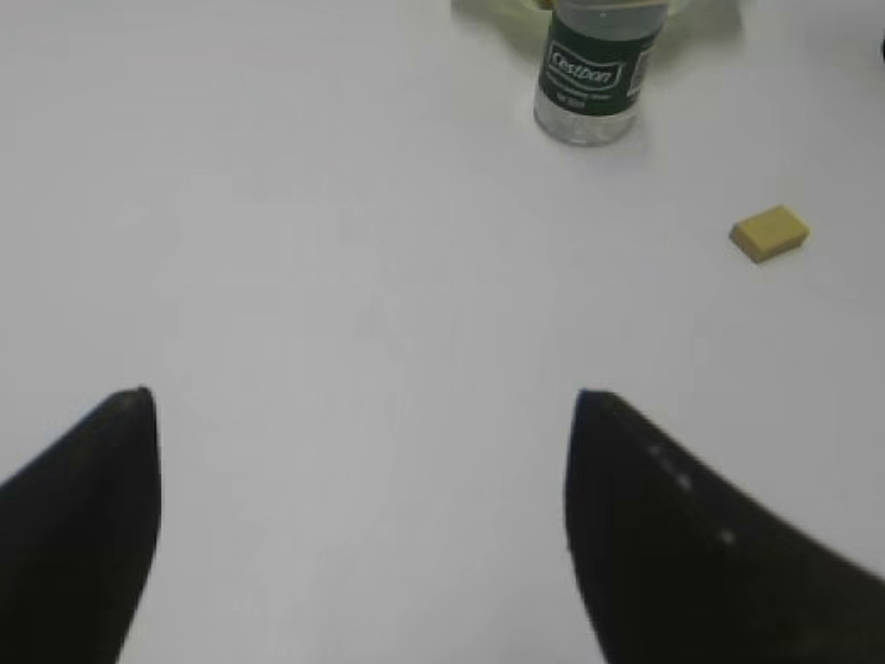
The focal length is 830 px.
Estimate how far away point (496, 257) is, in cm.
44.0
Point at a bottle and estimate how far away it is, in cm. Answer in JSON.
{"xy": [607, 22], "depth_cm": 43.4}
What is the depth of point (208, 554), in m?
0.340
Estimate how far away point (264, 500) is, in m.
0.354
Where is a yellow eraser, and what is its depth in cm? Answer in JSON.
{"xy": [773, 231], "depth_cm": 43.4}
